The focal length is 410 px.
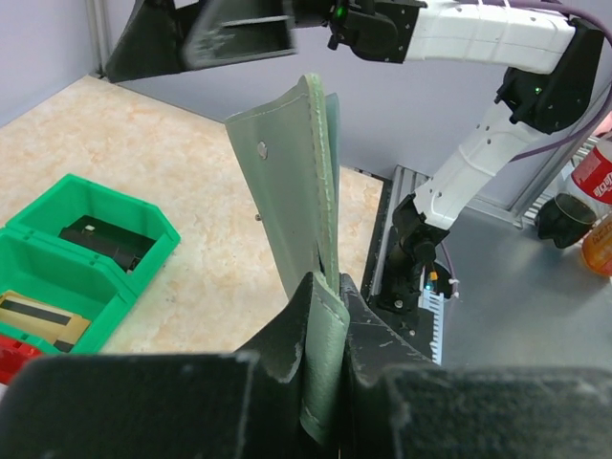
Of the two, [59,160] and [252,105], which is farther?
[252,105]

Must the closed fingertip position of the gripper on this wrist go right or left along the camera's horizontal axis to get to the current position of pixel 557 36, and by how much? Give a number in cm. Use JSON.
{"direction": "right", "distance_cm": 25.3}

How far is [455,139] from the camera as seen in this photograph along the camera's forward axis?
878 millimetres

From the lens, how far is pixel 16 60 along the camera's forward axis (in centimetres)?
76.7

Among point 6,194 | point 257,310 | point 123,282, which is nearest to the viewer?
point 123,282

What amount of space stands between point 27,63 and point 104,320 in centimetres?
57.1

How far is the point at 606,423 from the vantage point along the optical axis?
2.9 cm

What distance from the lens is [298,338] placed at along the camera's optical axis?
0.088 metres

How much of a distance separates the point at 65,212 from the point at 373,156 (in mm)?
631

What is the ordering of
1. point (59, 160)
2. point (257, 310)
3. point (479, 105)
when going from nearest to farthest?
point (257, 310) → point (59, 160) → point (479, 105)

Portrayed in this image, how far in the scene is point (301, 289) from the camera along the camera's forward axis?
123 millimetres

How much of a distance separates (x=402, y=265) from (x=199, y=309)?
0.333 metres

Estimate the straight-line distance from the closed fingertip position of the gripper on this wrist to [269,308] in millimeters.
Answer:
498

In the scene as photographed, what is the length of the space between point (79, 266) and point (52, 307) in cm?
7.2

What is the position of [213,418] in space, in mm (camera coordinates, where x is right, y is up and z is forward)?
(-8, -16, 35)

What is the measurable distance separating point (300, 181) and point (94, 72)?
1027mm

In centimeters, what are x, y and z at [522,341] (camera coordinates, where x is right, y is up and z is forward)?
(37.3, -19.3, 68.8)

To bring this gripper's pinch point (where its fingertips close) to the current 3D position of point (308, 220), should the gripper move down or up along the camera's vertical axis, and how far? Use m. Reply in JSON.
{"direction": "up", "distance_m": 0.022}

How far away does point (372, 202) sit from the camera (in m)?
0.860

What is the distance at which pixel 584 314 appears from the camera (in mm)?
766

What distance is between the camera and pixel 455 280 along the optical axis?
2.431 ft

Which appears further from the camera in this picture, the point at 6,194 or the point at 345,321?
the point at 6,194

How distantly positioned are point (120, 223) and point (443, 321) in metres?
0.542

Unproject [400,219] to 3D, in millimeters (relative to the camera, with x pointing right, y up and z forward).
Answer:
(151, 16, 655)

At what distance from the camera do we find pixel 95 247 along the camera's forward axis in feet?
1.977

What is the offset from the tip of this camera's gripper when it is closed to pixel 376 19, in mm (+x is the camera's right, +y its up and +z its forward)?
(55, 208, 217)

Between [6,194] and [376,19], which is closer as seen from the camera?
[376,19]
